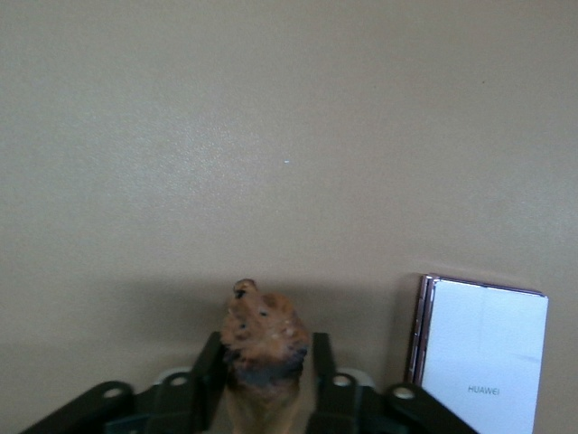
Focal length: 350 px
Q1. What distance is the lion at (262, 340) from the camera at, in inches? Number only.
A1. 5.1

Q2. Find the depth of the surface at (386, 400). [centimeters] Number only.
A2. 10.7

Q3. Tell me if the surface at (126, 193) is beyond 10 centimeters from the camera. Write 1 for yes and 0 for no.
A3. 1

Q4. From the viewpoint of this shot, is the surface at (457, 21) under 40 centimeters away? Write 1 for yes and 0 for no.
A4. 1

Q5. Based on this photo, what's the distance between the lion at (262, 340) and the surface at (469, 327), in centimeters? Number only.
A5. 12.1

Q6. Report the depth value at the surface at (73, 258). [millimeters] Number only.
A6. 174

